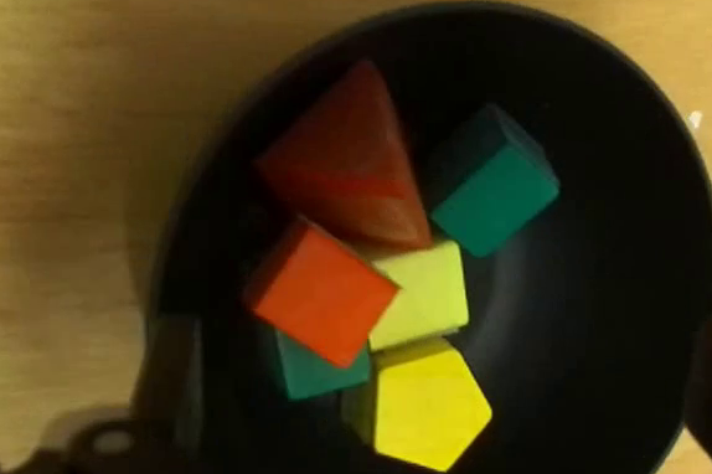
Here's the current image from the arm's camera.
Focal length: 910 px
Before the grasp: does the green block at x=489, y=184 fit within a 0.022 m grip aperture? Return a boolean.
false
